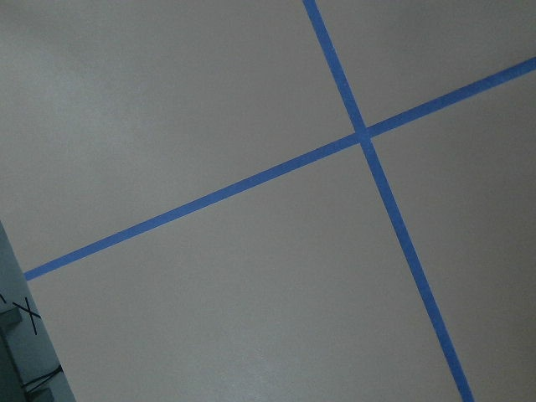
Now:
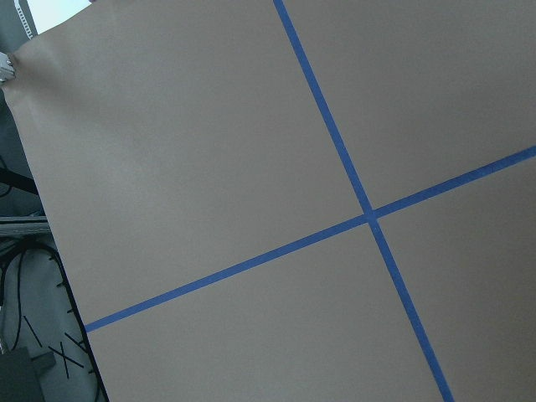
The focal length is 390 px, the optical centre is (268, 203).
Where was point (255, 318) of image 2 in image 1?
[225, 260]
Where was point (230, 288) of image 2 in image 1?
[195, 226]
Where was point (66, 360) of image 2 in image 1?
[32, 316]
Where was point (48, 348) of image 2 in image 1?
[13, 304]
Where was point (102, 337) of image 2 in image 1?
[45, 286]
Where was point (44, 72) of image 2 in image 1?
out of view
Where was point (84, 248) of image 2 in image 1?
[17, 181]
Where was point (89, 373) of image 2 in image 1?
hidden
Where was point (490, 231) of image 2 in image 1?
[505, 151]
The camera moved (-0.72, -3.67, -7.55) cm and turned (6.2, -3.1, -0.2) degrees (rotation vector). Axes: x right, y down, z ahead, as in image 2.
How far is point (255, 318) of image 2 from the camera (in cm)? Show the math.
In image 1: (225, 260)
Lens distortion: small
Without the rotation = (225, 260) rotated by (-6.2, 3.1, 0.2) degrees = (245, 303)
Parallax in y = 303 − 318 = -15 px
Pixels from centre = 303 − 203 = 100 px
Depth = (focal length × move down − pixels from centre × move ahead) / parallax = (390 × (-3.67) − 100 × (-7.55)) / (-15) = (-1431.3 − (-755)) / (-15) = -676.3 / (-15) = 45.1 cm
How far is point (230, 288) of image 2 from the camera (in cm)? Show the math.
In image 1: (195, 226)
Lens distortion: small
Without the rotation = (195, 226) rotated by (-6.2, 3.1, 0.2) degrees = (216, 268)
Parallax in y = 268 − 288 = -20 px
Pixels from centre = 268 − 203 = 65 px
Depth = (focal length × move down − pixels from centre × move ahead) / parallax = (390 × (-3.67) − 65 × (-7.55)) / (-20) = (-1431.3 − (-490.75)) / (-20) = -940.55 / (-20) = 47.0 cm
